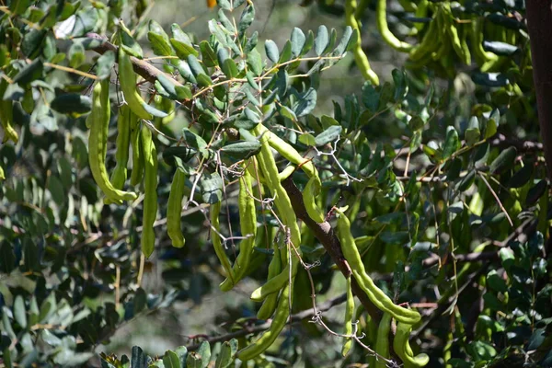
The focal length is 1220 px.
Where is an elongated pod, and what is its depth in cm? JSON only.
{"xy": [149, 192], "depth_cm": 132.2}
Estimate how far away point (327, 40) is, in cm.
137.8
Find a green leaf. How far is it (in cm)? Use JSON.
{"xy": [242, 149], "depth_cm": 125.2}
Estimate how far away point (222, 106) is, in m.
1.29
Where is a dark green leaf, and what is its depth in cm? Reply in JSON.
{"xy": [72, 104], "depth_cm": 123.0}
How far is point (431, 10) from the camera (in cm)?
178.8
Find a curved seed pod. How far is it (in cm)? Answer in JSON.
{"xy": [282, 212], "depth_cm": 131.1}
